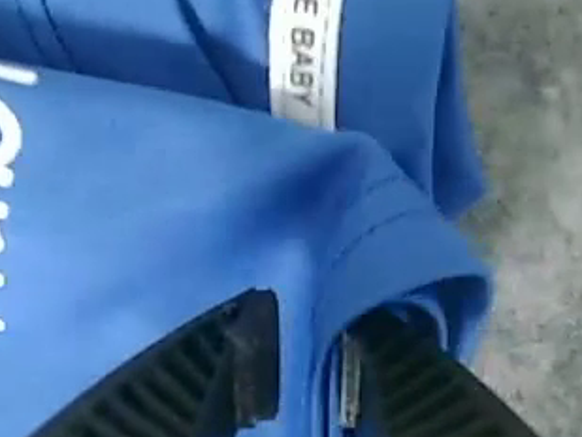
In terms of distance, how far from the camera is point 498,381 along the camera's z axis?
0.174 m

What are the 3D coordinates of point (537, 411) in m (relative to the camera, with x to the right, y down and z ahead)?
(0.051, 0.040, 0.176)

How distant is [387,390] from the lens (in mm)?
108

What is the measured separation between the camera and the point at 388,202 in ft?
0.411

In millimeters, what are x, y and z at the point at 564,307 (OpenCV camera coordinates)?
(54, 18, 166)

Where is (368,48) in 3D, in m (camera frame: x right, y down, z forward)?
(0.012, -0.027, 0.133)

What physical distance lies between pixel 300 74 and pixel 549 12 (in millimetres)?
45

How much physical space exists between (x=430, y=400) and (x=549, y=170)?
6.6 centimetres

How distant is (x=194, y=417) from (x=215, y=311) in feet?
0.079

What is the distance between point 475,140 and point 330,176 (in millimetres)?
38

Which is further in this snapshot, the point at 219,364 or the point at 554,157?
the point at 554,157

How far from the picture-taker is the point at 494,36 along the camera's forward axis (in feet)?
0.476

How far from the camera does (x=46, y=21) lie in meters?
0.136

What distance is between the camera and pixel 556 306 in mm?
166

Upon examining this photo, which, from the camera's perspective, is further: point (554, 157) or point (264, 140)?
point (554, 157)

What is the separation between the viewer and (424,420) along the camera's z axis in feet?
0.333

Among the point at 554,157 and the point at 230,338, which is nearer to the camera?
the point at 230,338

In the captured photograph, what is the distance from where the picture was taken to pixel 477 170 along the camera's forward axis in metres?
0.152

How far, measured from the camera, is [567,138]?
0.497 feet

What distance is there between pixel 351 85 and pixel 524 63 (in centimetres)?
3.4
